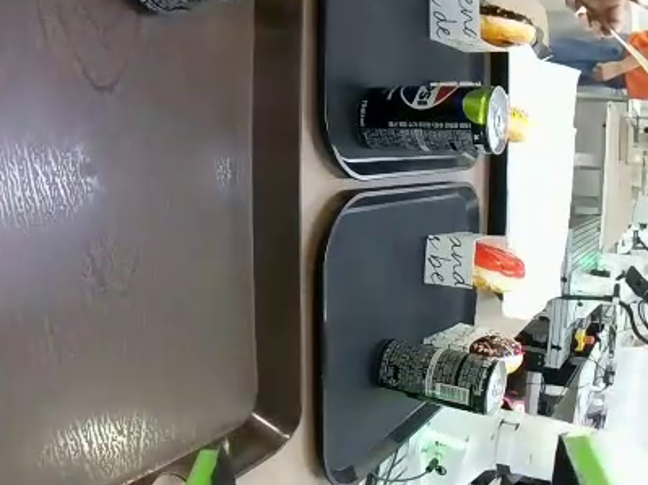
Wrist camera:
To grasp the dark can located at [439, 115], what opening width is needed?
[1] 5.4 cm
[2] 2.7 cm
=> [1]
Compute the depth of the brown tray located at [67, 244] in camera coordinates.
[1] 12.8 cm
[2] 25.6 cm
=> [2]
